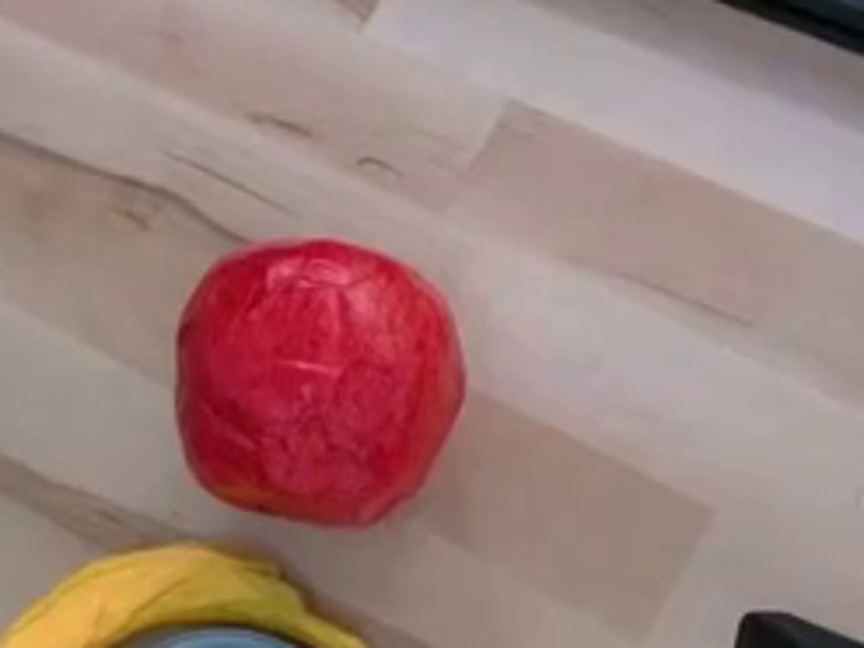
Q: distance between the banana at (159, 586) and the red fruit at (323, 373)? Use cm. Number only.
8
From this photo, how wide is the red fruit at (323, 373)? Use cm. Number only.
7
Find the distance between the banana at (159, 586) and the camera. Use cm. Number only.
32
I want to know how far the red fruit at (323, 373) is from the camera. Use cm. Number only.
28
